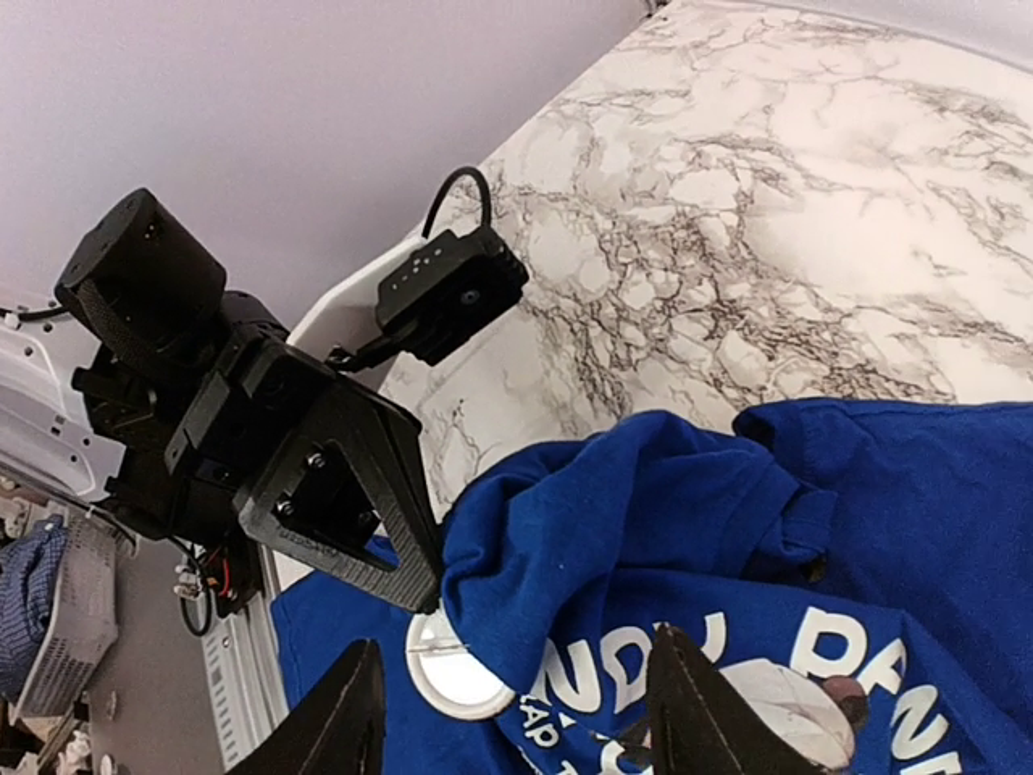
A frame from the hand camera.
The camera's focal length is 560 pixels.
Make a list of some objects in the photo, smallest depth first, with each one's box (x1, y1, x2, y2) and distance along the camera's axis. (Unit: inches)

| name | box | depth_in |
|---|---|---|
| blue cloth | [274, 400, 1033, 775] | 7.7 |
| laundry basket | [13, 517, 118, 720] | 20.9 |

